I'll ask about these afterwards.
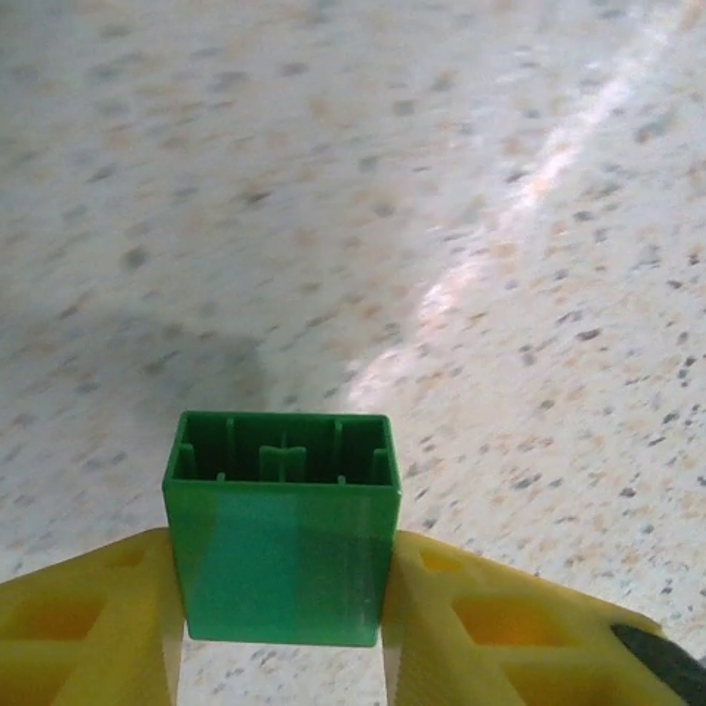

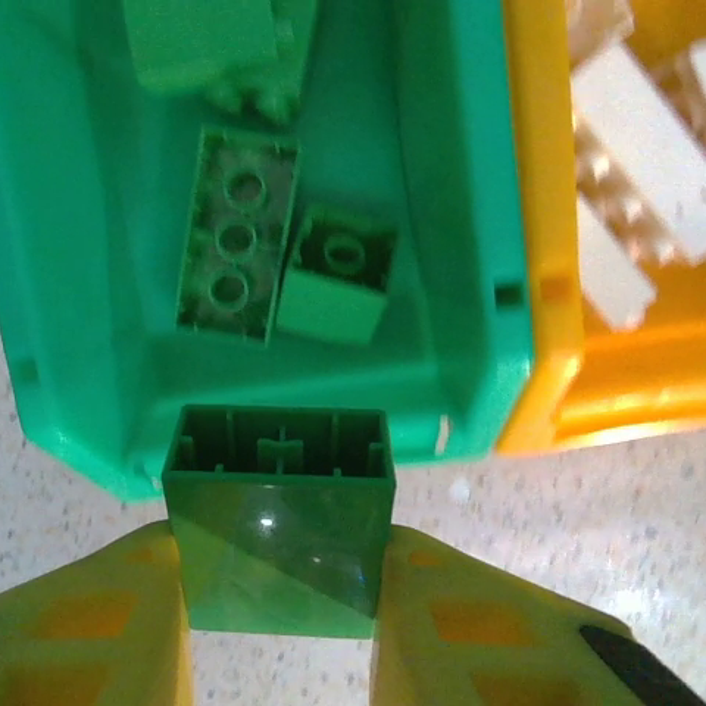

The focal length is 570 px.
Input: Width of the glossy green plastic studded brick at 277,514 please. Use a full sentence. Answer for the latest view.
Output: The glossy green plastic studded brick at 277,514 measures 3.1 centimetres across.
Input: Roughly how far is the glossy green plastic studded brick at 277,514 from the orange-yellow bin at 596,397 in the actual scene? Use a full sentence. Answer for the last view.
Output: Taking depth into account, the glossy green plastic studded brick at 277,514 and the orange-yellow bin at 596,397 are 12.5 centimetres apart.
